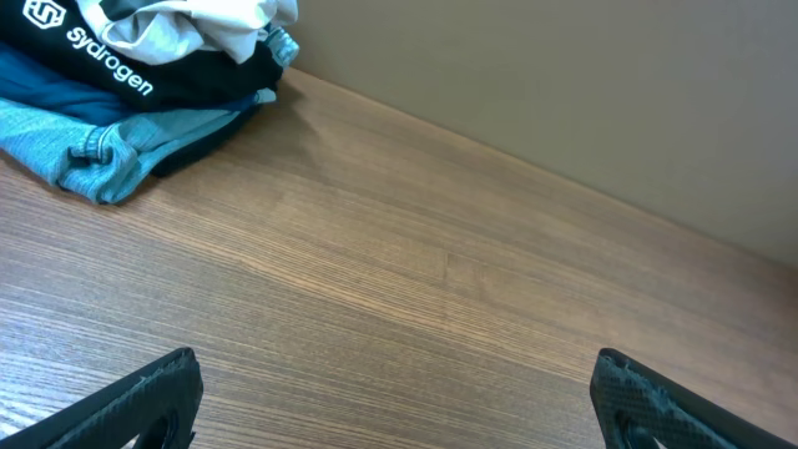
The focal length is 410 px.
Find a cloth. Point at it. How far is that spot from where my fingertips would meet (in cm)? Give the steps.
Where the fingertips would meet: pixel (396, 368), depth ≈ 9.5 cm
Cloth: pixel (92, 160), depth ≈ 28.1 cm
Forward = object depth - fingertip depth = 28.1 - 9.5 = 18.6 cm
Right of the fingertips ≈ -21.4 cm
Down from the fingertips ≈ -7.9 cm
Straight-line distance = sqrt(forward^2 + right^2 + down^2) = sqrt(18.6^2 + (-21.4)^2 + (-7.9)^2) = 29.4 cm
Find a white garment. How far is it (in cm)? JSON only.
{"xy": [176, 26], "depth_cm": 28.8}
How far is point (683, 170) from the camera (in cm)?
60.5
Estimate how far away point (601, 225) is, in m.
0.558
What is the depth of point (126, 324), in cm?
23.6
